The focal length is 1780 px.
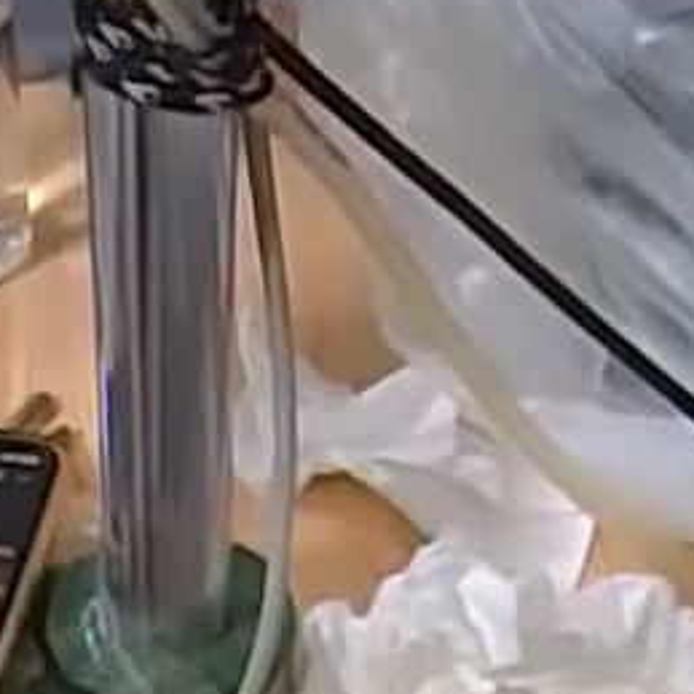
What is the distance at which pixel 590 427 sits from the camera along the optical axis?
522mm

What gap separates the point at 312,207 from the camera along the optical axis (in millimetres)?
607

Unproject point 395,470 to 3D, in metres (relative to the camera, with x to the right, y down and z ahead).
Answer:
(0.015, 0.038, 0.551)

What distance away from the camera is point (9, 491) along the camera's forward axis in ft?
1.589

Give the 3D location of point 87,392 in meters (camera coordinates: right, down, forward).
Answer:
(-0.090, 0.016, 0.623)

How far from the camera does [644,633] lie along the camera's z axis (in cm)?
49.2

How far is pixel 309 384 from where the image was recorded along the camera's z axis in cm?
59.1

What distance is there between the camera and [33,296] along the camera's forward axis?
0.660m

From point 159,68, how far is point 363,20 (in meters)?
0.203

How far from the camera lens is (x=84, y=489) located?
0.584 meters

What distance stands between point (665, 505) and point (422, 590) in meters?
0.101

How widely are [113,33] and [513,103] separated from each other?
0.212m

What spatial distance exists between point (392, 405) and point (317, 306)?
8.5cm

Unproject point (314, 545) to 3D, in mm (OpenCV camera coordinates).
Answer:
(-11, 65, 580)

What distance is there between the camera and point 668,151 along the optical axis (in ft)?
1.639

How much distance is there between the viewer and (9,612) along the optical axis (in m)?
0.448
